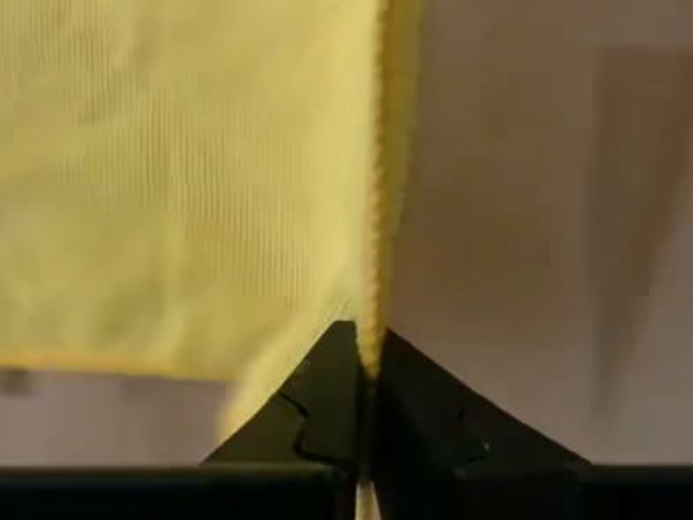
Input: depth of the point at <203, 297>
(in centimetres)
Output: 19.4cm or so.
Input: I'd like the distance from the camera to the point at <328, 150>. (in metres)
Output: That's 0.186m.
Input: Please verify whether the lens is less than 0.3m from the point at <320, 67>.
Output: yes
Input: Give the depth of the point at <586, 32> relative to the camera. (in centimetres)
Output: Approximately 17.9cm.
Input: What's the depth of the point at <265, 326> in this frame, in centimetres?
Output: 19.4cm or so.
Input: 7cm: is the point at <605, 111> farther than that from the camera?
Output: yes
